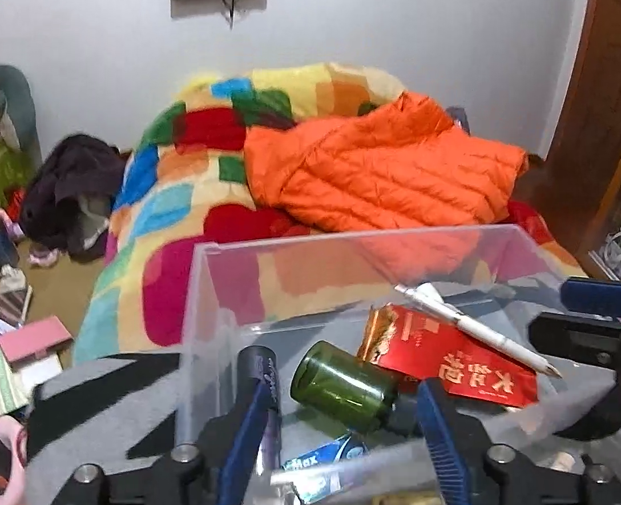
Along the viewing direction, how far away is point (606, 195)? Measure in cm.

Around 103.8 cm.

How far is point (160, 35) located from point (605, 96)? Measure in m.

Roughly 2.345 m in a straight line.

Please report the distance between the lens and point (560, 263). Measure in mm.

Around 519 mm.

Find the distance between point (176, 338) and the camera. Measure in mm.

359 mm.

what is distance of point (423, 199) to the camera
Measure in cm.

Point (423, 199) sits about 49.5 cm away.

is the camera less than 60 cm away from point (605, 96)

no

